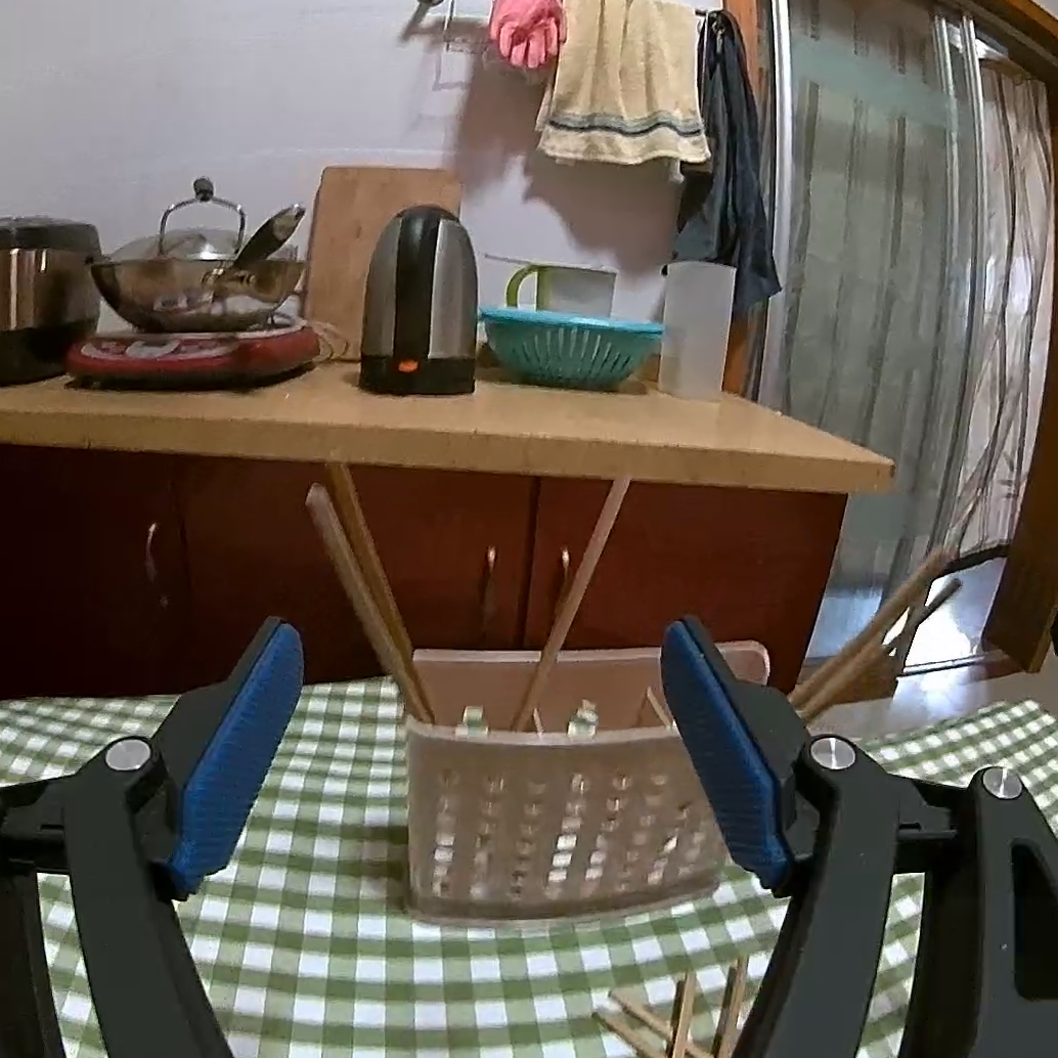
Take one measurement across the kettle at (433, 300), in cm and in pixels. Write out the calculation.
Physical span ≈ 13.6 cm
Opposite edges: (365, 298), (476, 302)
Span in pixels = √((476 − 365)² + (302 − 298)²) = 111 px
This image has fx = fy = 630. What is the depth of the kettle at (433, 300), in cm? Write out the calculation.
Depth = focal length × physical span ÷ span in pixels = 630 × 13.6 ÷ 111 = 77.2 cm
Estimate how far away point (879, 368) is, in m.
1.447
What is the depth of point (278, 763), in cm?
39.0
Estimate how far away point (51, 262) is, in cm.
70.0
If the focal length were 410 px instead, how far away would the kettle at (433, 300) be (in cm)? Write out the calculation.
Depth = focal length × physical span ÷ span in pixels = 410 × 13.6 ÷ 111 = 50.2 cm
